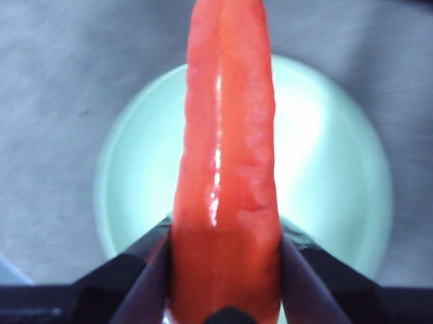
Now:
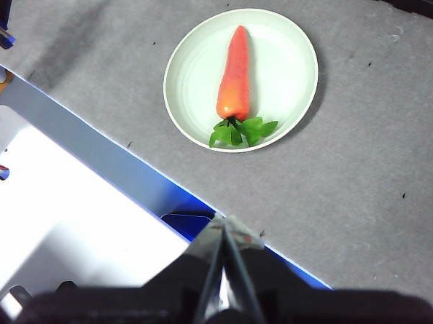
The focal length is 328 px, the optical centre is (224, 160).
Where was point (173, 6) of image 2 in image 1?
[108, 48]
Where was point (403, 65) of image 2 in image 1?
out of view
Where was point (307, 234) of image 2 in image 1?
out of view
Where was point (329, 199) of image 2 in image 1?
out of view
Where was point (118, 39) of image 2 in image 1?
[29, 108]
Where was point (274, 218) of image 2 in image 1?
out of view
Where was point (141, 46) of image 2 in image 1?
[64, 118]
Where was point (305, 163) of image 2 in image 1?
out of view
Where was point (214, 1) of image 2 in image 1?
[172, 34]
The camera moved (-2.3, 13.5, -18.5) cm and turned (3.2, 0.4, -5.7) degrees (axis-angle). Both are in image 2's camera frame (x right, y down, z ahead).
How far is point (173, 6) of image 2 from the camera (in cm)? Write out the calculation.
In image 1: (108, 48)
Lens distortion: small
Corrected for the turn = (108, 48) rotated by (-3.2, -0.4, 5.7) degrees = (118, 57)
Parallax in x = 118 - 173 = -55 px
Pixels from centre = 118 - 224 = -106 px
Depth = (focal length * move right - pixels from centre * move ahead) / parallax = (328 * (-2.3) - (-106) * (-18.5)) / (-55) = (-754.4 - 1961) / (-55) = -2715.4 / (-55) = 49.4 cm
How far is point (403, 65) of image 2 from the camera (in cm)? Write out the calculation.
In image 1: out of view, so can't triangulate
Estimated depth ≈ 39.5 cm
